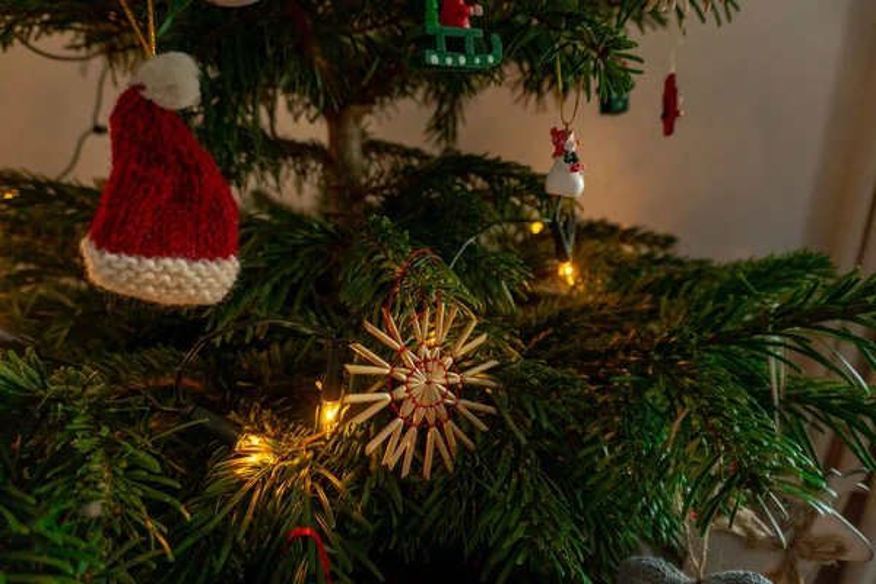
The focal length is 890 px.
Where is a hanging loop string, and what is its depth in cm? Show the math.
Location: (562, 94)
Edge pixels: (558, 47), (568, 127)
Apparent size = sqrt((568 - 558)^2 + (127 - 47)^2) = 81 px
Real size ≈ 3.7 cm
Depth = focal length * real size / apparent size = 890 * 3.7 / 81 = 40.7 cm
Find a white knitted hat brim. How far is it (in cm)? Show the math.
Location: (161, 276)
Edge pixels: (85, 266), (232, 285)
Apparent size = sqrt((232 - 85)^2 + (285 - 266)^2) = 148 px
Real size ≈ 5.3 cm
Depth = focal length * real size / apparent size = 890 * 5.3 / 148 = 31.9 cm
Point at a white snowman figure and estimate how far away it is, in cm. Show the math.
Location: (565, 167)
Edge pixels: (564, 130), (567, 196)
Apparent size = sqrt((567 - 564)^2 + (196 - 130)^2) = 66 px
Real size ≈ 3.1 cm
Depth = focal length * real size / apparent size = 890 * 3.1 / 66 = 41.8 cm
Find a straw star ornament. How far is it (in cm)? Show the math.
Location: (421, 387)
Edge pixels: (406, 475), (438, 302)
Apparent size = sqrt((438 - 406)^2 + (475 - 302)^2) = 176 px
Real size ≈ 7.0 cm
Depth = focal length * real size / apparent size = 890 * 7.0 / 176 = 35.4 cm
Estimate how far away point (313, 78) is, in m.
0.459
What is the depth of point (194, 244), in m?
0.325
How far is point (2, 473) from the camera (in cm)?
31.2
